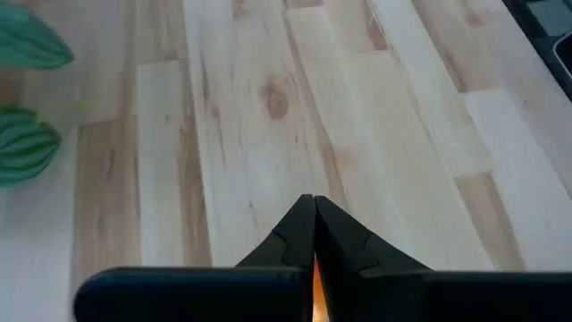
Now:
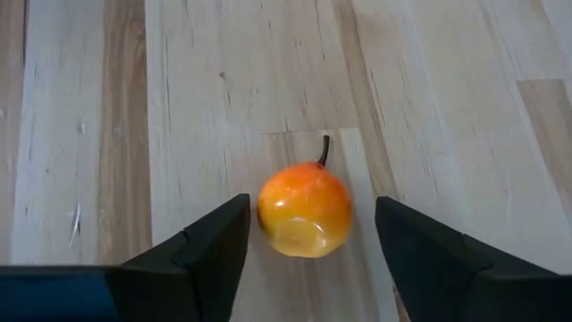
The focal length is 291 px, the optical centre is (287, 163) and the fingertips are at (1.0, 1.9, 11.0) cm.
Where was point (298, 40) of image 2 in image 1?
[296, 176]
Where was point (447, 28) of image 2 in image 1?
[399, 148]
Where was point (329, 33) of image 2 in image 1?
[316, 166]
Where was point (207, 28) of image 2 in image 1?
[239, 176]
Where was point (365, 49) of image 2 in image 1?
[342, 173]
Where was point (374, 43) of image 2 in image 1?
[348, 168]
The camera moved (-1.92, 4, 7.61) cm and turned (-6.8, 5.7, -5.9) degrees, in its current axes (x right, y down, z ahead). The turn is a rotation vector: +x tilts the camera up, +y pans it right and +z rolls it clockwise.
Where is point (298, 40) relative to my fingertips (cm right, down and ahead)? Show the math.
In image 1: (296, 176)
Lens distortion: small
Without the rotation = (296, 176) rotated by (6.8, -5.7, 5.9) degrees = (267, 141)
Shift in y = 141 − 40 = 101 px
Pixels from centre = 141 − 163 = -22 px
Depth = (focal length × move down − pixels from centre × move ahead) / shift = (291 × 4 − (-22) × 7.61) / 101 = (1164 − (-167.42)) / 101 = 1331.42 / 101 = 13.2 cm
Right of the camera = (x − centre x) × depth / focal length = (298 − 287) × 13.2 / 291 = 0.5 cm
Down from the camera = (y − centre y) × depth / focal length = (40 − 163) × 13.2 / 291 = -5.6 cm
Offset = (right, down, depth) − fingertips = (0.5, -5.6, 13.2) − (1.0, 1.9, 11.0) = (-0.5, -7.5, 2.2) cm
Between the fingers? no
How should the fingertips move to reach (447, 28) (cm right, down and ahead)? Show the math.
In image 1: (399, 148)
Lens distortion: small
Without the rotation = (399, 148) rotated by (6.8, -5.7, 5.9) degrees = (371, 124)
Shift in y = 124 − 28 = 96 px
Pixels from centre = 124 − 163 = -39 px
Depth = (focal length × move down − pixels from centre × move ahead) / shift = (291 × 4 − (-39) × 7.61) / 96 = (1164 − (-296.79)) / 96 = 1460.79 / 96 = 15.2 cm
Right of the camera ≈ 8.5 cm
Down from the camera ≈ -7.2 cm
Offset = (right, down, depth) − fingertips = (8.5, -7.2, 15.2) − (1.0, 1.9, 11.0) = (7.5, -9.1, 4.2) cm
Between the fingers? no
